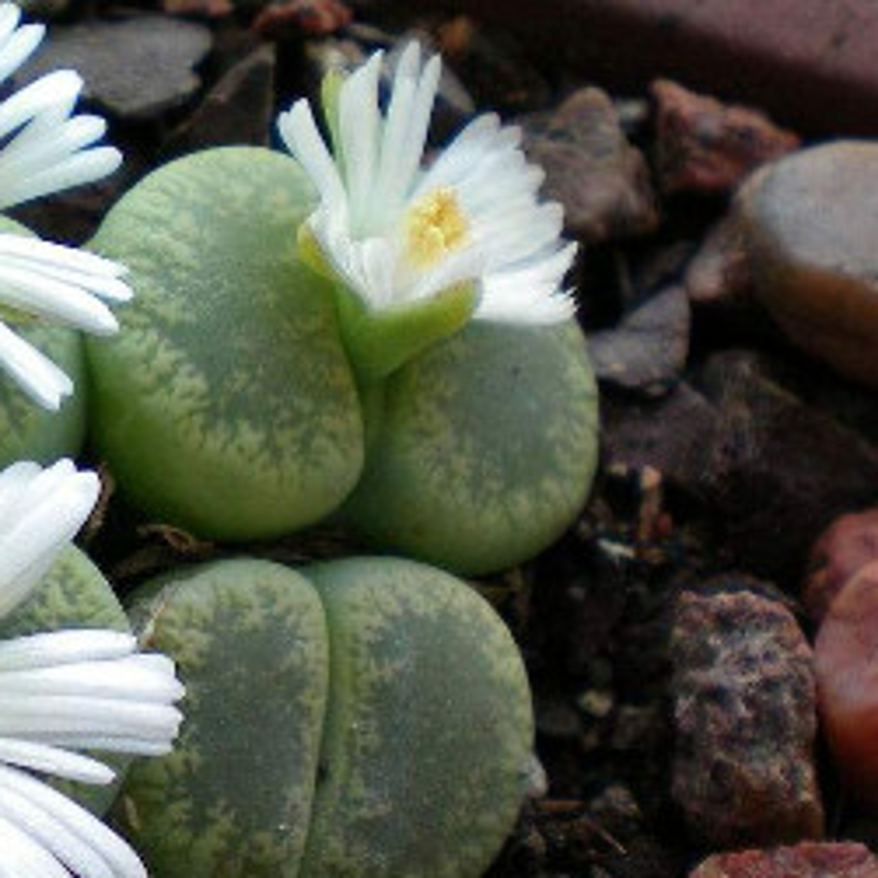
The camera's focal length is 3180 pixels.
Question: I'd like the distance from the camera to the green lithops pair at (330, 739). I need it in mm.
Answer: ~164mm

